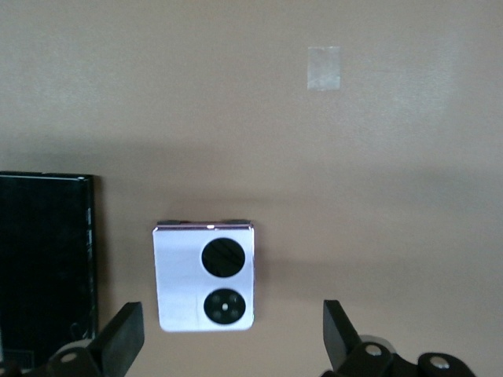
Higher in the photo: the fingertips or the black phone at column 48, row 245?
the black phone at column 48, row 245
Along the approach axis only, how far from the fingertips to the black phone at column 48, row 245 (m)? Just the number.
0.061
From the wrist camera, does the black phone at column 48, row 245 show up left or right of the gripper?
left
